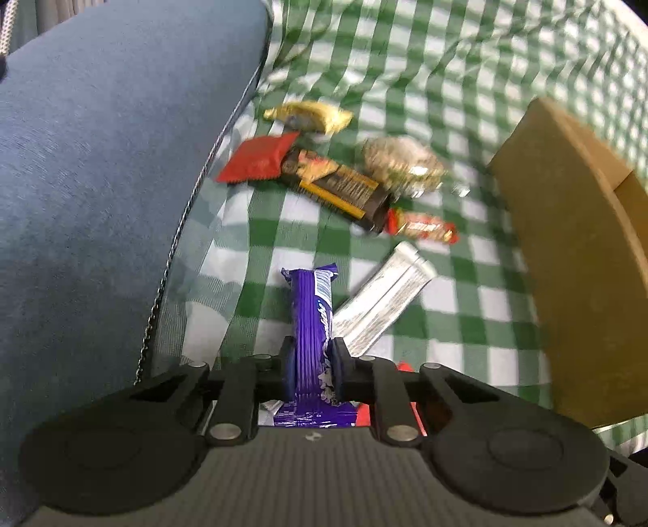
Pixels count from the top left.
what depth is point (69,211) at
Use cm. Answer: 7.7
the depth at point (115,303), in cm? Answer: 10.9
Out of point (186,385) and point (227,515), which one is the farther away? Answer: point (186,385)
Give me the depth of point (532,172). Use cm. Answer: 25.5
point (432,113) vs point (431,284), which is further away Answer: point (432,113)
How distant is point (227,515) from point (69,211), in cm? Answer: 10.2
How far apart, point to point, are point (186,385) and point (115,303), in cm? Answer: 6.2
